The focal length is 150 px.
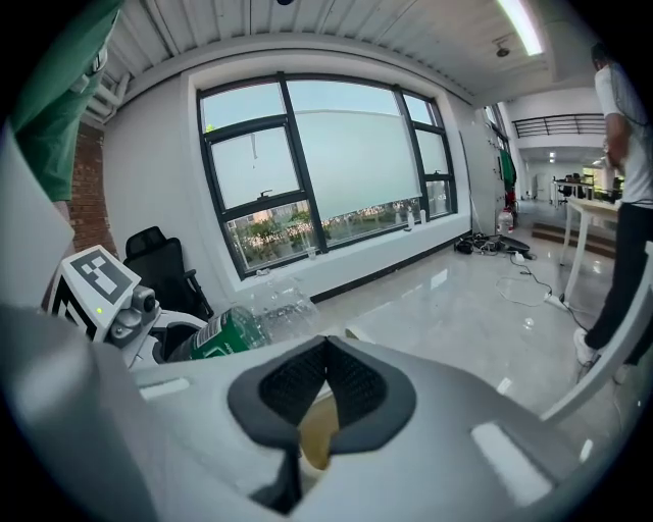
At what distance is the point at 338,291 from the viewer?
59.71 inches

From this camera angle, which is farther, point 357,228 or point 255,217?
point 357,228

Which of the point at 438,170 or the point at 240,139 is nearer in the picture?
the point at 240,139

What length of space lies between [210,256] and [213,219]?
335 millimetres

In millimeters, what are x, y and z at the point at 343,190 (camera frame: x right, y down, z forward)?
(160, -792, 1604)

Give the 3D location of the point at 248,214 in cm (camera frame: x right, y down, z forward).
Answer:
(-77.9, -45.5, 135.4)

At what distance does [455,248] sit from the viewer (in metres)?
1.75

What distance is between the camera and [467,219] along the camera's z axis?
2.01m

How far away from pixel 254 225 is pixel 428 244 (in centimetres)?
206.3

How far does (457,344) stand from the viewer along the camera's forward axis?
2.254ft

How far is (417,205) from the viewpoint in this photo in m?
2.00

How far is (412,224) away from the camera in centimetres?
188.7

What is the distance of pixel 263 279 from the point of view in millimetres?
1318

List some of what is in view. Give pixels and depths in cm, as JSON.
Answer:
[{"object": "bottle", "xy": [244, 327], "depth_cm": 11.4}]

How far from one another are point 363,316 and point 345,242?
2.848ft

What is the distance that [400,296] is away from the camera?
1.27m

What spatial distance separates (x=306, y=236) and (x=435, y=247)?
1702 millimetres

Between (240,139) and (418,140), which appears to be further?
(418,140)
